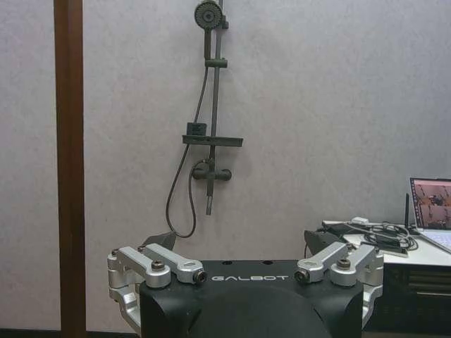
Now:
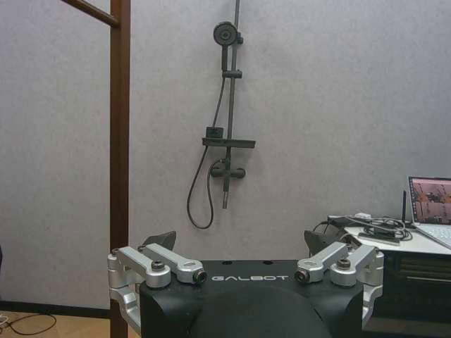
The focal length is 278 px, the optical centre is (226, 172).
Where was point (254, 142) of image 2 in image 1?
[241, 140]
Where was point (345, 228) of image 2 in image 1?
[344, 236]
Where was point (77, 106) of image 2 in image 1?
[36, 98]
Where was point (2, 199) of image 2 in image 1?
out of view
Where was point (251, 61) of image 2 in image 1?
[238, 49]
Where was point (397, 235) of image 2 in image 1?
[402, 244]
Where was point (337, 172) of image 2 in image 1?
[332, 173]
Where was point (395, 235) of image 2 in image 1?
[400, 244]
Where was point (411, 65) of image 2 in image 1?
[411, 56]
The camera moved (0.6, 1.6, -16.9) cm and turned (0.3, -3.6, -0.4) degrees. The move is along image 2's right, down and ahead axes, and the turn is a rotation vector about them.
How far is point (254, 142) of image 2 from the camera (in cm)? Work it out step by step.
In image 1: (241, 140)
Lens distortion: small
Without the rotation = (241, 140) rotated by (-0.3, 3.6, 0.4) degrees = (259, 141)
Disparity in x = 259 − 254 = 5 px, too small to triangulate
Estimated depth ≈ 145.7 cm
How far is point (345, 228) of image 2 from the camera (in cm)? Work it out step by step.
In image 1: (344, 236)
Lens distortion: small
Without the rotation = (344, 236) rotated by (-0.3, 3.6, 0.4) degrees = (365, 240)
Disparity in x = 365 − 345 = 20 px
Pixels from centre = 365 − 226 = 139 px
Depth = (focal length × move right − pixels from centre × move ahead) ÷ disparity = (278 × 0.6 − 139 × (-16.9)) ÷ 20 = (166.8 − (-2349.1)) ÷ 20 = 2515.9 ÷ 20 = 125.8 cm
